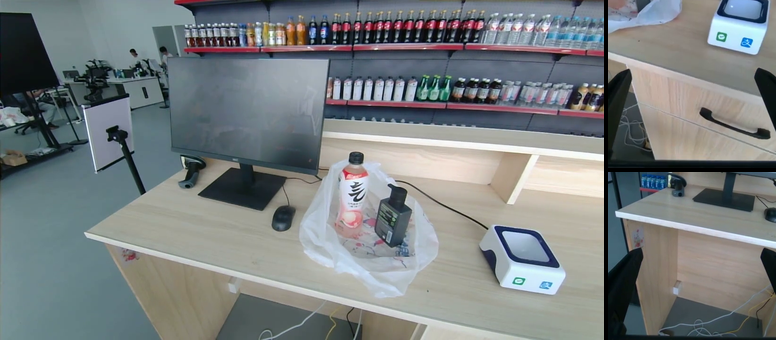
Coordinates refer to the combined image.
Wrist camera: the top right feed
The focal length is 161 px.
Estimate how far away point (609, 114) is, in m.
0.083
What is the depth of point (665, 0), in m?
0.369
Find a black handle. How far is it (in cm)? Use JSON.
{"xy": [734, 127], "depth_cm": 30.6}
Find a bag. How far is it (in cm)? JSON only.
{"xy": [615, 11], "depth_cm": 38.7}
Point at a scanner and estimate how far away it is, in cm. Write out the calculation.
Location: (739, 22)
Endpoints: (714, 15), (767, 28)
Apparent size = √((767 - 714)² + (28 - 15)²) = 55 px
Physical size ≈ 9.1 cm
Distance from the camera = focal length · physical size / apparent size = 161 · 9.1 / 55 = 26.6 cm
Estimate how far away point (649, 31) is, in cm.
34.6
